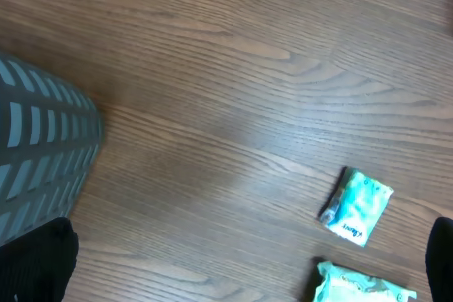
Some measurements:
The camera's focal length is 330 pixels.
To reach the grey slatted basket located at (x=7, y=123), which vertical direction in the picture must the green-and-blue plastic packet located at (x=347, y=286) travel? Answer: up
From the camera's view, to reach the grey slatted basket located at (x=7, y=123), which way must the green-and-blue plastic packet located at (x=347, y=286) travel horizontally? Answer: left
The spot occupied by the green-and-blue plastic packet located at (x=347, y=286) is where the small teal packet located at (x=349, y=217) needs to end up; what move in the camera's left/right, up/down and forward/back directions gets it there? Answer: left: 3 mm, down: 74 mm and back: 4 mm
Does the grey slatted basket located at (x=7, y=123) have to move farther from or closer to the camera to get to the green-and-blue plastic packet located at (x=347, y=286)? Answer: farther
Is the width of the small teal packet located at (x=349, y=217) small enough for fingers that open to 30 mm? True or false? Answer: false
